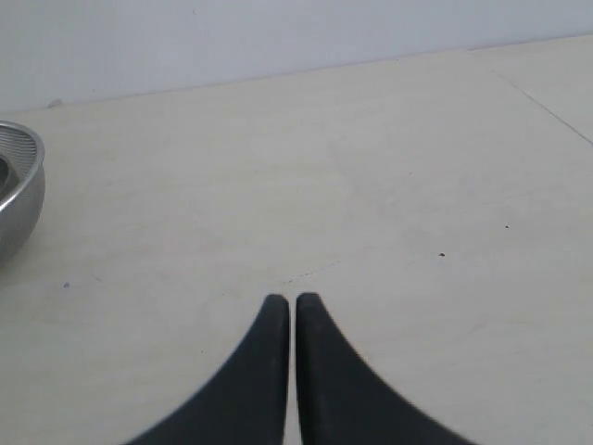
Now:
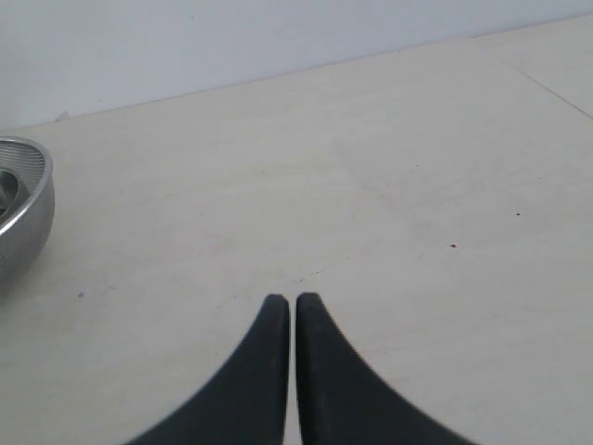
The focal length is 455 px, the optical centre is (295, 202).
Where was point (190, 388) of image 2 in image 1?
[174, 385]
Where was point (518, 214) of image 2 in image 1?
[507, 227]
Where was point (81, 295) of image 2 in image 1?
[66, 285]
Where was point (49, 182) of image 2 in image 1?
[40, 168]
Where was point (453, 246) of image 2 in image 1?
[442, 254]
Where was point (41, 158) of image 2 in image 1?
[33, 145]
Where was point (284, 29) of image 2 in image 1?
[285, 30]
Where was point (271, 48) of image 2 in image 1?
[271, 48]
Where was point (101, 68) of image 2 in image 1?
[98, 57]
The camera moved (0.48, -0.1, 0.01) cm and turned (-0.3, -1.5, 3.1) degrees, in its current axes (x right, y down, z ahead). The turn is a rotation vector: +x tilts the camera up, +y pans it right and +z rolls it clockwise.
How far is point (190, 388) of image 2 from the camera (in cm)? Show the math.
Same point in image 1: (174, 385)
Lens distortion: small
Corrected for the turn = (174, 385) rotated by (0.3, 1.5, -3.1) degrees = (197, 387)
Parallax in x = 197 - 190 = 7 px, too small to triangulate
Depth by eye ≈ 29.8 cm
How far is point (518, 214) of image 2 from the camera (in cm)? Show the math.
Same point in image 1: (507, 227)
Lens distortion: small
Corrected for the turn = (507, 227) rotated by (0.3, 1.5, -3.1) degrees = (523, 213)
Parallax in x = 523 - 518 = 5 px, too small to triangulate
Depth by eye ≈ 38.7 cm
